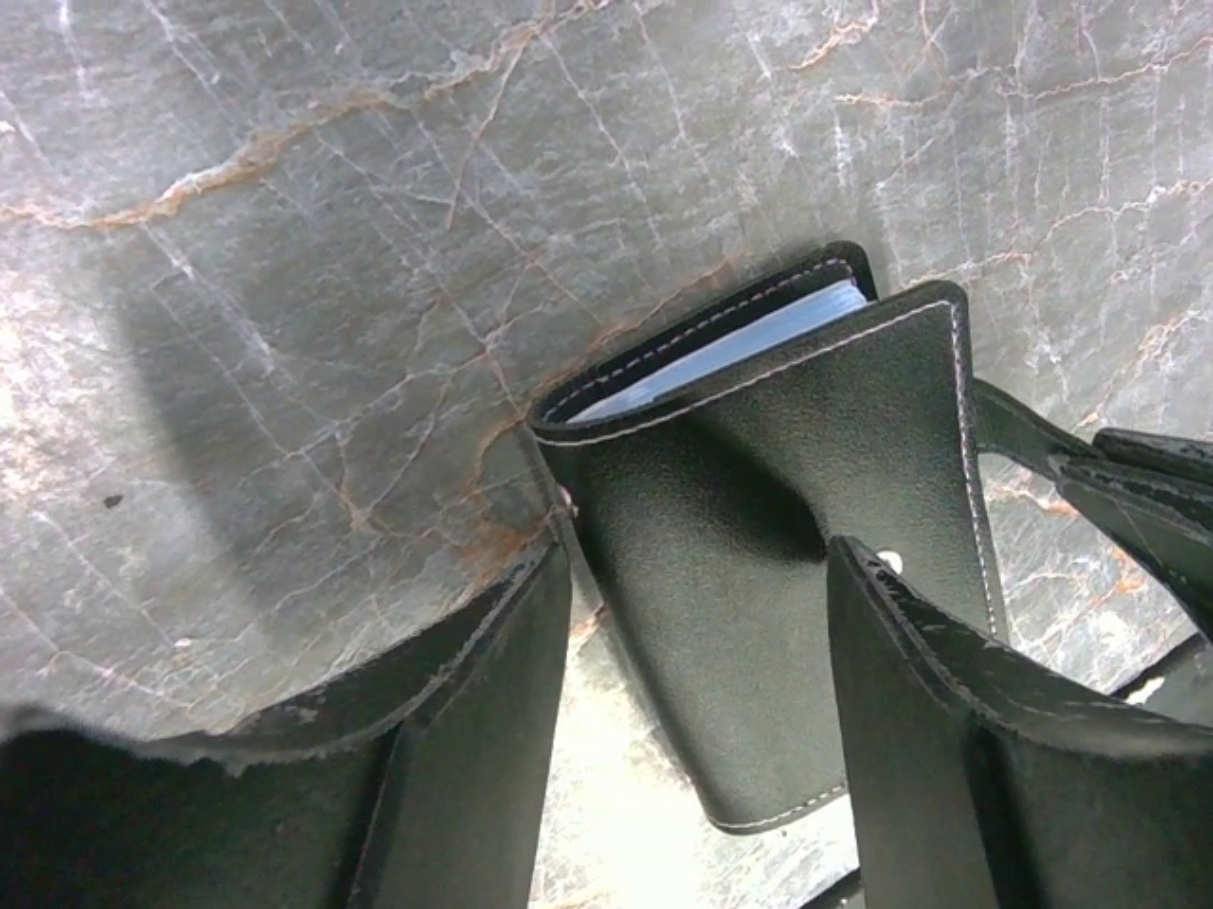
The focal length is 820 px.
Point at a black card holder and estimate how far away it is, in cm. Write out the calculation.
Position in the image: (812, 445)
Opposite edges: (619, 627), (977, 450)
Span in pixels = √((977 − 619)² + (627 − 450)²) = 399 px
True span ≈ 7.4 cm
Depth = focal length × true span ÷ span in pixels = 820 × 7.4 ÷ 399 = 15.2 cm
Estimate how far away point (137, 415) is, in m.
0.11
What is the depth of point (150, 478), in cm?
11.5
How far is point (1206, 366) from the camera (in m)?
0.25
